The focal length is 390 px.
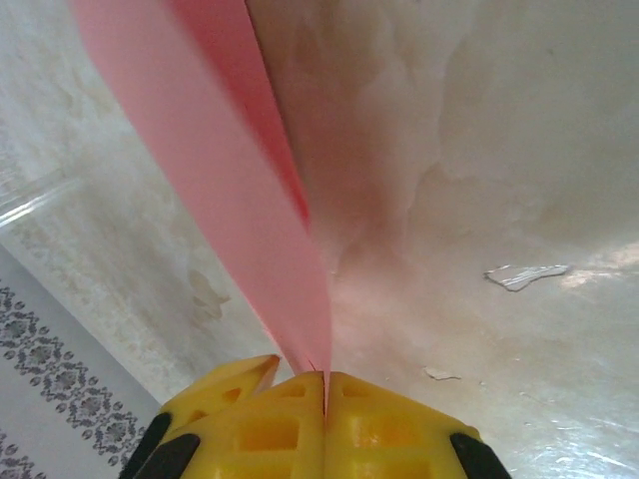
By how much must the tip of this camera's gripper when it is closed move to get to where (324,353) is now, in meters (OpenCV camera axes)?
(0.002, 0.010, 0.067)

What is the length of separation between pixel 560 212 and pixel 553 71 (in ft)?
0.084

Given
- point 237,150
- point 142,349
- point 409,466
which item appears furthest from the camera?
point 142,349

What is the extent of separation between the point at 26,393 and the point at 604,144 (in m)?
0.797

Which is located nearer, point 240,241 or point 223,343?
point 240,241

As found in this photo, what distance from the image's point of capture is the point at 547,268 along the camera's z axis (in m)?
0.081

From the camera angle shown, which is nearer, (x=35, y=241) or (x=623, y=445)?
(x=623, y=445)

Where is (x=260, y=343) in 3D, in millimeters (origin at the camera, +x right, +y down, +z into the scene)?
(-31, 52, 204)

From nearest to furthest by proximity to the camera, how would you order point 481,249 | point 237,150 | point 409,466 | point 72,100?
point 409,466, point 481,249, point 237,150, point 72,100

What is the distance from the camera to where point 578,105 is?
61 millimetres

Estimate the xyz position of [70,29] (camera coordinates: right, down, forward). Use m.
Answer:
(-0.086, -0.074, 0.134)

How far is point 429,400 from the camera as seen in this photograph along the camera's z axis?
138 mm

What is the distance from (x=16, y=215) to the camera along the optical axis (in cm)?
40.7

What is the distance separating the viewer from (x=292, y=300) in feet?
0.482

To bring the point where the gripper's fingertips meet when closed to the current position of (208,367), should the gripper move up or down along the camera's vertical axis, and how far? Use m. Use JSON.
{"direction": "down", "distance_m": 0.060}

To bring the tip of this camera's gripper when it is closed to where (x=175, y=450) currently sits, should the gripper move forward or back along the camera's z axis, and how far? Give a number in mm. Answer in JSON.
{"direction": "back", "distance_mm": 35}

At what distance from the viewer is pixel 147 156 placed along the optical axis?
15.5 cm

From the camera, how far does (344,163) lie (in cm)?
9.7

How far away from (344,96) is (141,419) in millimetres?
731

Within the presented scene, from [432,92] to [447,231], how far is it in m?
0.032

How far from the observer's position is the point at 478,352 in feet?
0.356

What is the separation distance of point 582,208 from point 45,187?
0.319m

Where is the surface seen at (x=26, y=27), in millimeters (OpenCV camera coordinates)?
(-115, -85, 152)

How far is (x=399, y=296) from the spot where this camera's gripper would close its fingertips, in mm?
37

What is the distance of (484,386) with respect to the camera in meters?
0.115

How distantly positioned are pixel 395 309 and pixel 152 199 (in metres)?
0.122

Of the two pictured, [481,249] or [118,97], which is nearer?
[481,249]
